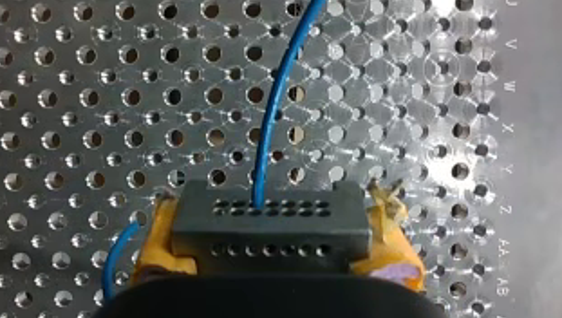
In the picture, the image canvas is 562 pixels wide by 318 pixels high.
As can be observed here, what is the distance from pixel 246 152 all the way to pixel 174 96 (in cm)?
4.7

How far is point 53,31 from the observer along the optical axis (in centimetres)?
27.2

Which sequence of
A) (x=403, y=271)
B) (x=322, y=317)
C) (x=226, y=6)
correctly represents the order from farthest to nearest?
(x=226, y=6) > (x=403, y=271) > (x=322, y=317)

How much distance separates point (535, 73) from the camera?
10.90 inches

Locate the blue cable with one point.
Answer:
[271,100]

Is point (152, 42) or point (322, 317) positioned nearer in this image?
point (322, 317)

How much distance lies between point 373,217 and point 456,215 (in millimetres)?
169

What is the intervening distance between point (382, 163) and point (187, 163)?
0.328 feet

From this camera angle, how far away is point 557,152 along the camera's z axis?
0.920 ft

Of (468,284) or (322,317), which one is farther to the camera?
(468,284)

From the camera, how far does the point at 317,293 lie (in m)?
0.085

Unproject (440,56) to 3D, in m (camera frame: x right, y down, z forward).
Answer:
(0.079, -0.050, 0.276)

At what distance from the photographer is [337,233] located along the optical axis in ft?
0.381

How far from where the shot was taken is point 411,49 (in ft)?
0.904

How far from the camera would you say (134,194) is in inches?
10.96

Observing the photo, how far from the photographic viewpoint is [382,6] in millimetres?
274

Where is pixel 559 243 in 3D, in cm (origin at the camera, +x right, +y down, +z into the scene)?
(14.4, 4.4, 28.3)

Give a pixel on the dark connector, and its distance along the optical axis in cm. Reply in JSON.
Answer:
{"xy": [266, 223], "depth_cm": 11.9}
